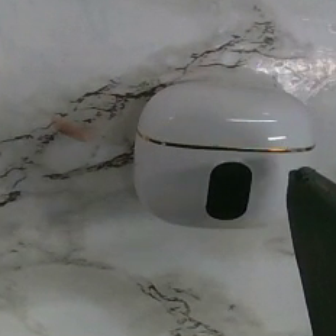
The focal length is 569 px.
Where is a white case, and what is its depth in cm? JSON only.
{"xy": [222, 151], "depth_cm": 16.2}
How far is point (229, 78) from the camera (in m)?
0.179
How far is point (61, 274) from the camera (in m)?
0.194
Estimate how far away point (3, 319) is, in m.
0.198
